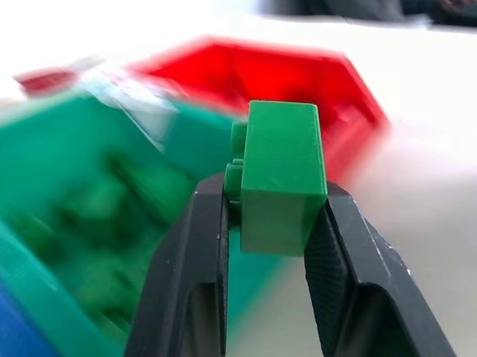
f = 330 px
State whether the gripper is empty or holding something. holding something
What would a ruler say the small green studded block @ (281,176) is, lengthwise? 43 millimetres
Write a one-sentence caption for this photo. A black two-fingered gripper holds a green block above a table with colourful bins.
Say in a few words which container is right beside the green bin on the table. a red bin
